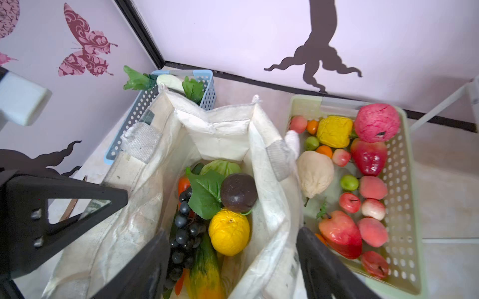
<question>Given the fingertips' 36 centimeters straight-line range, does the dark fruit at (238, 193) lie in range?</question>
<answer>Yes</answer>
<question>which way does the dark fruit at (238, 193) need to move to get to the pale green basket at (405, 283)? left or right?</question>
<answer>Right</answer>
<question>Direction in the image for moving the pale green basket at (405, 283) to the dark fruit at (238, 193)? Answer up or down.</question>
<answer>Up</answer>
